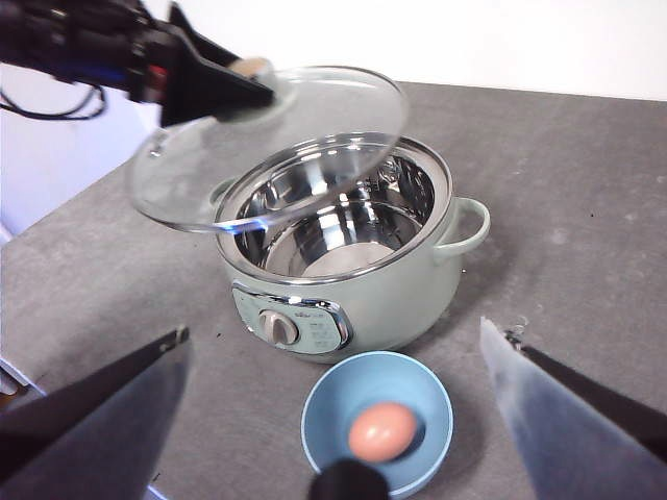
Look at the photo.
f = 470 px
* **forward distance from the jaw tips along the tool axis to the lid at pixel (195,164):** 330 mm
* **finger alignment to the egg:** Right 33 mm, down 201 mm
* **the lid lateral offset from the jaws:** Left 138 mm
